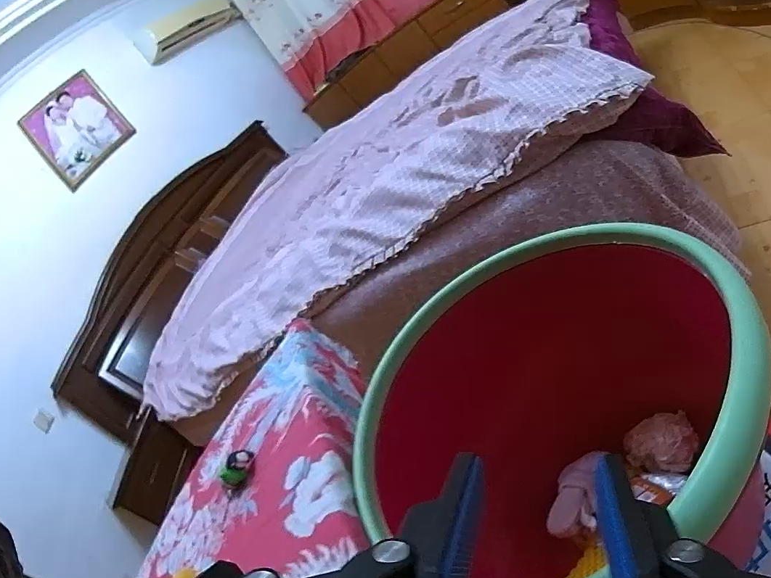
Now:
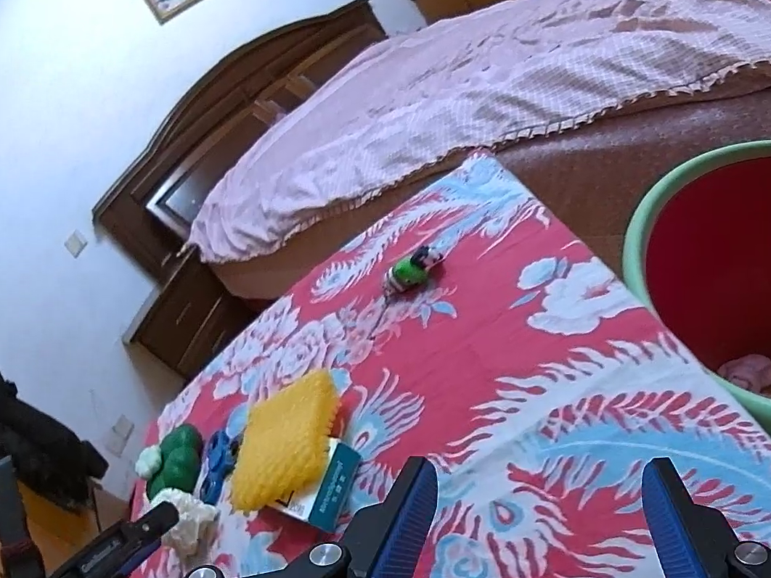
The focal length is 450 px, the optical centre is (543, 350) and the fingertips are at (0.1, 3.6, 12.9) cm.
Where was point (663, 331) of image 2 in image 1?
[345, 536]
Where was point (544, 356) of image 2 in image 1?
[289, 556]
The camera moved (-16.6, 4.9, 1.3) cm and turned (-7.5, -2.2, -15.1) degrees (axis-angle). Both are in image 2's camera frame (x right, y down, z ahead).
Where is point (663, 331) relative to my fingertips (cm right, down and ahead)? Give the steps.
Same point in image 1: (345, 536)
Lens distortion: too large to triangulate
Depth ≈ 20.1 cm
Right of the camera = (x − centre x) × depth / focal length = (663 − 543) × 20.1 / 450 = 5.4 cm
Down from the camera = (y − centre y) × depth / focal length = (331 − 350) × 20.1 / 450 = -0.8 cm
Offset = (right, down, depth) − fingertips = (5.4, -0.8, 20.1) − (0.1, 3.6, 12.9) = (5.3, -4.4, 7.2) cm
Would closing now pinch that exact spot? no
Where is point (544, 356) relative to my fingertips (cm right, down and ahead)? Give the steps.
Same point in image 1: (289, 556)
Lens distortion: too large to triangulate
Depth ≈ 22.2 cm
Right of the camera = (x − centre x) × depth / focal length = (544 − 543) × 22.2 / 450 = 0.0 cm
Down from the camera = (y − centre y) × depth / focal length = (356 − 350) × 22.2 / 450 = 0.3 cm
Offset = (right, down, depth) − fingertips = (0.0, 0.3, 22.2) − (0.1, 3.6, 12.9) = (-0.1, -3.3, 9.3) cm
Would closing now pinch that exact spot? no
